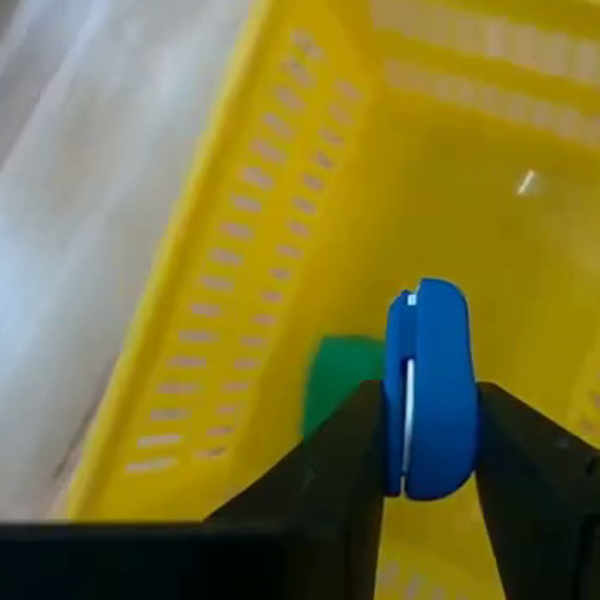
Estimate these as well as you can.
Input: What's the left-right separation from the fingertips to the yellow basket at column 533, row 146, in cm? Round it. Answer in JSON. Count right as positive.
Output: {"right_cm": 4}
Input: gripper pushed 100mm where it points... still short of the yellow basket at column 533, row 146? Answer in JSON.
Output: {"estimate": false}
